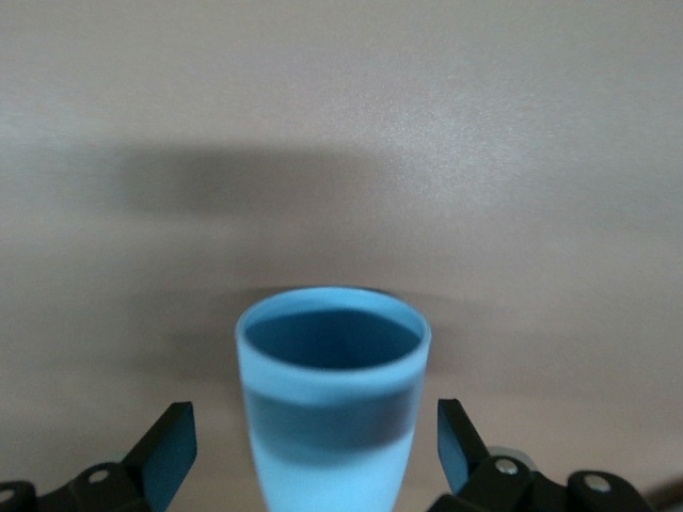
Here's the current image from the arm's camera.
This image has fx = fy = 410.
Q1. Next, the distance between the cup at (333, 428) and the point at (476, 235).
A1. 106 mm.

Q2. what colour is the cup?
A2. The cup is light blue.

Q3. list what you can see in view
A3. There's a cup and the two black fingers of the gripper.

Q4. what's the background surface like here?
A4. It's a plain, smooth greyish-beige surface with a slight sheen and some soft shadows.

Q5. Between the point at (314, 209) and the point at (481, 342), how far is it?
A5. 105 mm.

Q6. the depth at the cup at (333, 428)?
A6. 157 mm.

